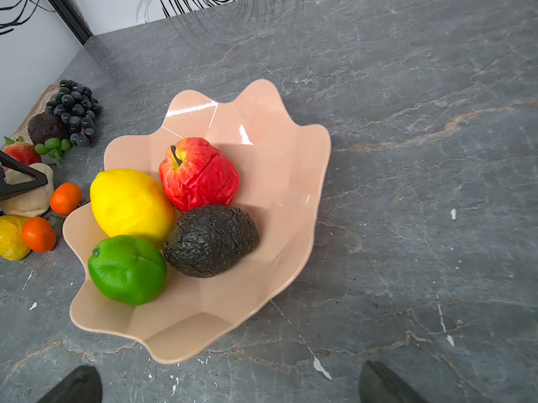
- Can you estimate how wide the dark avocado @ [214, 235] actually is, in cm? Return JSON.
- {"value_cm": 7.3}
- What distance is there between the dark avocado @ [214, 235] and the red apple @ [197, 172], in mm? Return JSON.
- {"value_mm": 57}
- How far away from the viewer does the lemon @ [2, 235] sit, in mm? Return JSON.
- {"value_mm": 357}
